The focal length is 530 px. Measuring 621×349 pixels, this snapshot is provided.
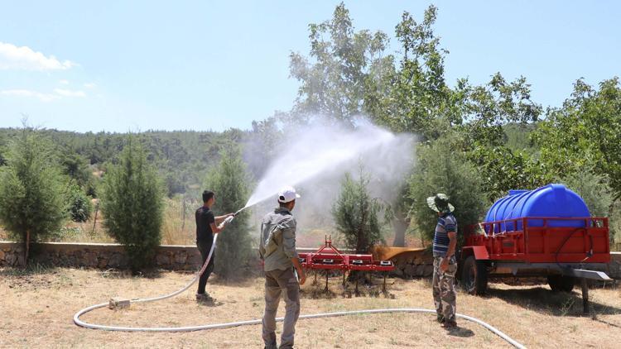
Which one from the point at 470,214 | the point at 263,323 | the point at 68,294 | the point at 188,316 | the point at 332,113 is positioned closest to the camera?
the point at 263,323

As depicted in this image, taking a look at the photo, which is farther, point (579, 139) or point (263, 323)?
point (579, 139)

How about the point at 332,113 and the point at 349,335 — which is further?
the point at 332,113

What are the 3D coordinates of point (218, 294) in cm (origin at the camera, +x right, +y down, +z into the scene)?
(-181, 236, 1039)

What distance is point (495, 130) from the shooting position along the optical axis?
1706 centimetres

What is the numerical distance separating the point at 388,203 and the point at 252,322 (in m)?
7.78

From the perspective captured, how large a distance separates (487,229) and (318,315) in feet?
14.2

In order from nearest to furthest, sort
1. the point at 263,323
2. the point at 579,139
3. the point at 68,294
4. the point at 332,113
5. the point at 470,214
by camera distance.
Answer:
the point at 263,323, the point at 68,294, the point at 470,214, the point at 579,139, the point at 332,113

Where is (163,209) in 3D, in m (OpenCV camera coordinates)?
(-3.72, 0.89, 13.45)

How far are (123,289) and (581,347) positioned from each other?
828cm

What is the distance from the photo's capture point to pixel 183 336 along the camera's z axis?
22.3 ft

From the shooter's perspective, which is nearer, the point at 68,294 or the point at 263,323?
the point at 263,323

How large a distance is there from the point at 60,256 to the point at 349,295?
770 centimetres

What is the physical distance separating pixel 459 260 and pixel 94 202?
115ft

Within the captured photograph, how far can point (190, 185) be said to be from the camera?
56.9m

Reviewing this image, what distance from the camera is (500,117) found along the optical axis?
57.0ft

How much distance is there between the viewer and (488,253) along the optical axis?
10.2 metres

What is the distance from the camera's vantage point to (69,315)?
8.13m

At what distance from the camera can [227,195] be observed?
12.7 meters

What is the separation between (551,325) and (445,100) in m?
9.78

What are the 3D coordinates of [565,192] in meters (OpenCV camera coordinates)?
(4.54, 0.32, 9.43)

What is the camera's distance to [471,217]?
1199 centimetres

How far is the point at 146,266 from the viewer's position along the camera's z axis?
1301cm
